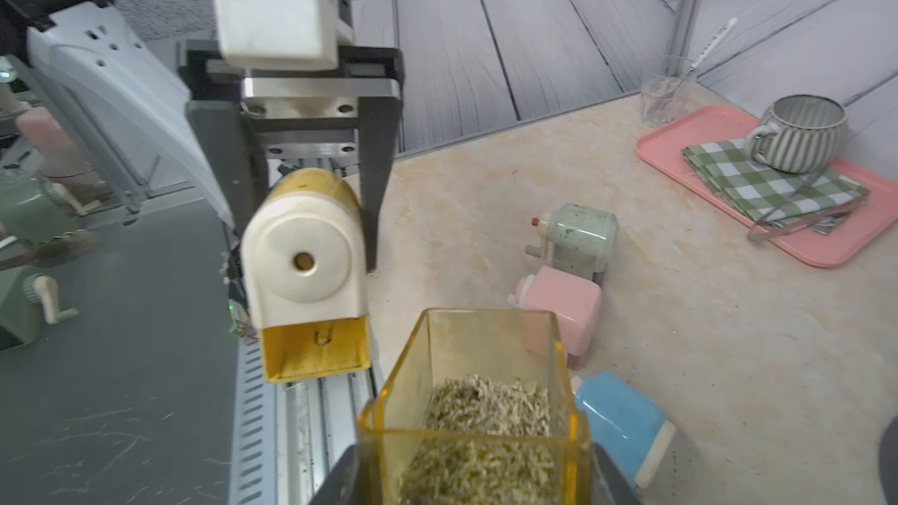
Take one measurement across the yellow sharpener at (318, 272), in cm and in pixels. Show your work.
Actual size: about 4.8 cm
Edges: (244, 282), (365, 267)
Size in the image = sqrt((365 - 244)^2 + (282 - 267)^2) = 122 px
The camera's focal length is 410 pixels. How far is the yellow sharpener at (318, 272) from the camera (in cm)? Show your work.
Distance from the camera = focal length * actual size / size in the image = 410 * 4.8 / 122 = 16.1 cm
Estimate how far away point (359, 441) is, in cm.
8.5
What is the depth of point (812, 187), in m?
0.534
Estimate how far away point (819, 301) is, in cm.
43.9
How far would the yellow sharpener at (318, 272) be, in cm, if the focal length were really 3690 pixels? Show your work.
Distance from the camera = focal length * actual size / size in the image = 3690 * 4.8 / 122 = 145.2 cm
